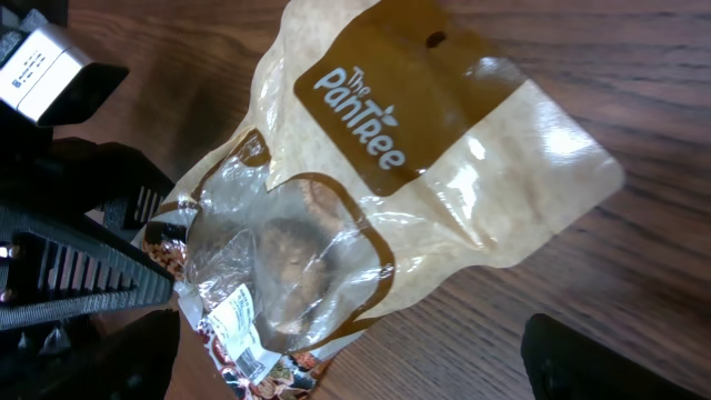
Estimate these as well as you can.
Q: Of the spot at pixel (x=702, y=182) and the spot at pixel (x=550, y=235), is the latter farther from the camera? (Y/N)
A: Y
Q: Along the camera's optical axis, how much farther is the spot at pixel (x=224, y=163) than the spot at pixel (x=542, y=68)?
A: 56mm
Q: Can you tell how far the spot at pixel (x=413, y=45) is from the camera?
A: 130mm
Q: Tell me how far into the scene the spot at pixel (x=574, y=110) sits, measured from the camera.
A: 116mm
Q: What is the depth value of the spot at pixel (x=627, y=301)?
A: 110mm
Q: How distant is the spot at pixel (x=542, y=68) from the spot at pixel (x=574, y=110)?
A: 18mm
Q: what is distance between the spot at pixel (x=224, y=163) and the spot at pixel (x=702, y=182)
A: 177mm
